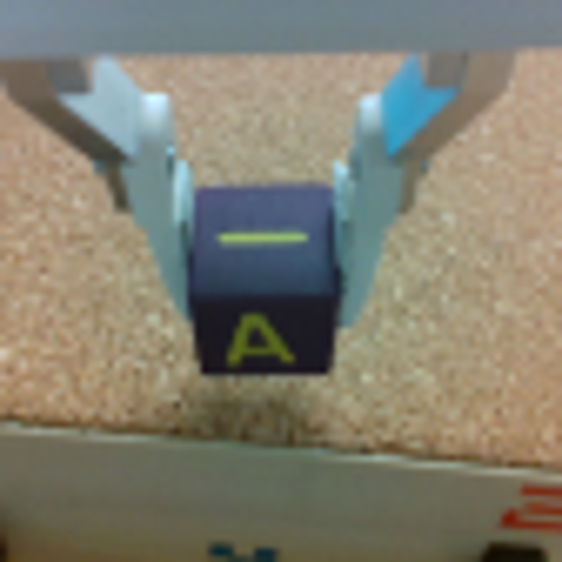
Which of the two, the surface at (545, 130) or the surface at (30, 204), is further from the camera?
A. the surface at (30, 204)
B. the surface at (545, 130)
Answer:
B.
How far off is the surface at (444, 170) from whoever took this picture?
A. 35.7 centimetres
B. 20.3 centimetres
C. 11.5 centimetres
Answer:
A.
Distance of the surface at (491, 150) from the lens?
A. 63.2 centimetres
B. 38.0 centimetres
Answer:
B.
How far from the camera would you say the surface at (97, 525) is?
A. 8.6 centimetres
B. 14.6 centimetres
C. 24.6 centimetres
Answer:
C.
